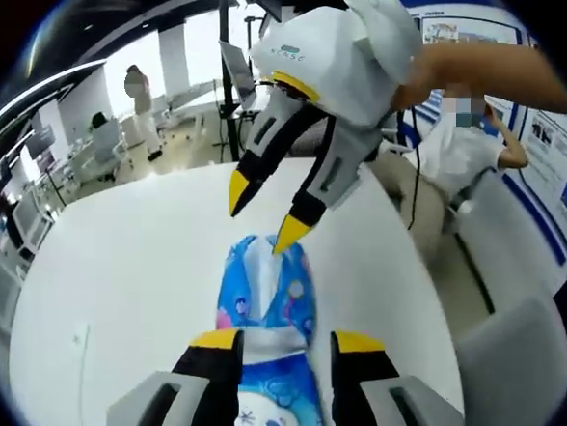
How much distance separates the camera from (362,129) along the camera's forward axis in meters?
0.120

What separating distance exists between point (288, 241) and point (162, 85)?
4.535 metres

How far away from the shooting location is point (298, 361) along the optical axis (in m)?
0.160

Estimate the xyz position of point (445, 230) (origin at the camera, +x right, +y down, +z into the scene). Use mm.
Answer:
(780, 59, 762)

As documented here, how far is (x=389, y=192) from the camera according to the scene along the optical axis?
85.8cm

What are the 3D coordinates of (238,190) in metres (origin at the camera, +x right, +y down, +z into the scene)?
(-0.039, -0.020, 0.176)

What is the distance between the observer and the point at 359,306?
0.229 m

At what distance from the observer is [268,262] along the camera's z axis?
217mm

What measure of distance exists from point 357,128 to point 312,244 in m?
0.217

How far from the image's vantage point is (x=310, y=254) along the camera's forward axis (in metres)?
0.296

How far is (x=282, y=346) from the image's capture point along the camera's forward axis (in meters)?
0.168

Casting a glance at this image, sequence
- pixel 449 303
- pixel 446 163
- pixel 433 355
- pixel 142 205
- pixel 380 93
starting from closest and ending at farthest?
pixel 380 93, pixel 433 355, pixel 142 205, pixel 446 163, pixel 449 303

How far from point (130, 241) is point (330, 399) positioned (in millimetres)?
432

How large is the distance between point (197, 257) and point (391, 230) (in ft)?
1.094

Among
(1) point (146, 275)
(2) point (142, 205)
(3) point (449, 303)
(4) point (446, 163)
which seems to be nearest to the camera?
(1) point (146, 275)

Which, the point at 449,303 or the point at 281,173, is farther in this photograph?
the point at 449,303

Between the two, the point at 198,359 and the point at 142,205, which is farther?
the point at 142,205

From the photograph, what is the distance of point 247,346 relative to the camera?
0.539 feet

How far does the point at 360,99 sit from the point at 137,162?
135.27 inches

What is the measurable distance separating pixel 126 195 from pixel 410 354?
71.8cm

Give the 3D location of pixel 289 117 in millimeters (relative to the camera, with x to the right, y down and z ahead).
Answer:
(4, -72, 142)

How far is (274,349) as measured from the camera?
165 mm

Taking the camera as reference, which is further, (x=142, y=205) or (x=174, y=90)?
(x=174, y=90)
